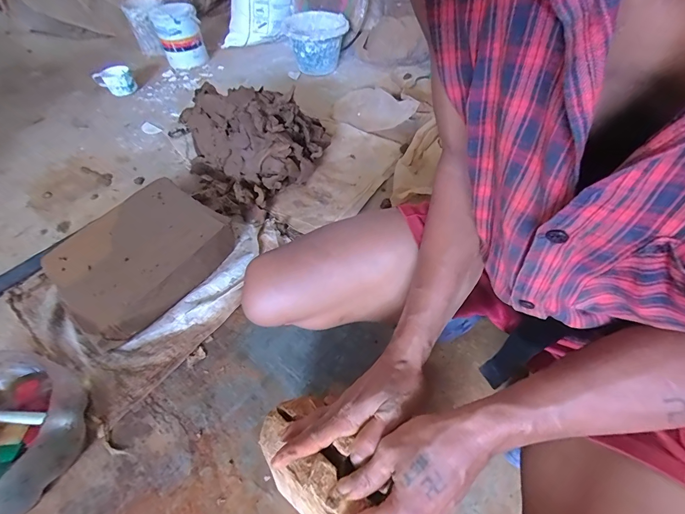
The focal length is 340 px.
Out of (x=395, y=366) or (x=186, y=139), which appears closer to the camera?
(x=395, y=366)

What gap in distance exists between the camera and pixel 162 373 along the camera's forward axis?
64.2 cm

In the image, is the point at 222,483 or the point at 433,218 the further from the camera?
the point at 222,483

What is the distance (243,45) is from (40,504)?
162.7 centimetres

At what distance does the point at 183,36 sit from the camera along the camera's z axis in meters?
1.294

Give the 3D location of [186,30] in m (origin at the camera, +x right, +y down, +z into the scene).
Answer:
(-0.597, -0.869, 1.294)

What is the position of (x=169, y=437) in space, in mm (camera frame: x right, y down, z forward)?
(-298, 309, 581)

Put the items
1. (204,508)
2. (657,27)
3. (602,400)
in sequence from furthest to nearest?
(204,508)
(602,400)
(657,27)

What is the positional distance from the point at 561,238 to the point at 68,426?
0.693 meters

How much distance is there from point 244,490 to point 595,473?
478 millimetres

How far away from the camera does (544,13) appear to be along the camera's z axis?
181 millimetres

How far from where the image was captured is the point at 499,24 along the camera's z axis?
0.199 m

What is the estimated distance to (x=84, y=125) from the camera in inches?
45.28

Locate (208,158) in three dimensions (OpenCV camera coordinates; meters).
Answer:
(-0.369, -0.273, 0.932)

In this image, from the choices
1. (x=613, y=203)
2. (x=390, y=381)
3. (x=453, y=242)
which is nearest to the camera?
(x=613, y=203)

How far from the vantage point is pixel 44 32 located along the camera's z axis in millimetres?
1679

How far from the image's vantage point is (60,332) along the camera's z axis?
704 mm

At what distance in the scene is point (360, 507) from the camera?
305mm

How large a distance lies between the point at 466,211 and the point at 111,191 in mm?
1006

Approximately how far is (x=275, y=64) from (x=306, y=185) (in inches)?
29.83

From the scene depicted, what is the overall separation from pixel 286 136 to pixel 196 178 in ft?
1.124

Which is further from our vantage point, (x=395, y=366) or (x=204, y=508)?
(x=204, y=508)

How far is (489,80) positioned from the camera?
22.6 cm
